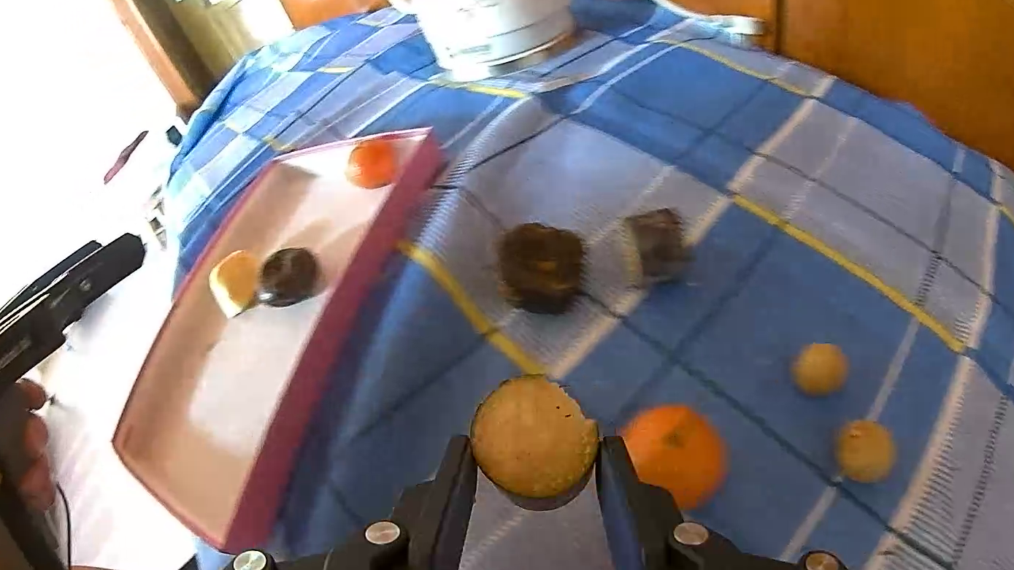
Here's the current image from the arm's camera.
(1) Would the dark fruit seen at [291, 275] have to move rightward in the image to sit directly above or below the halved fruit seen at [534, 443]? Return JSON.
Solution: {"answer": "yes"}
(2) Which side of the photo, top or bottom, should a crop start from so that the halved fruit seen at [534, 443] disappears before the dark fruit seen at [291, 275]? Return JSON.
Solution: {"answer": "bottom"}
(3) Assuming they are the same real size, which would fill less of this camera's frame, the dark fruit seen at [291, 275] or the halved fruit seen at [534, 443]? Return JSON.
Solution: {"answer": "the dark fruit"}
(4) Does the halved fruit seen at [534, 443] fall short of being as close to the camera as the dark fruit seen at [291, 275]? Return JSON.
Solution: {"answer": "no"}
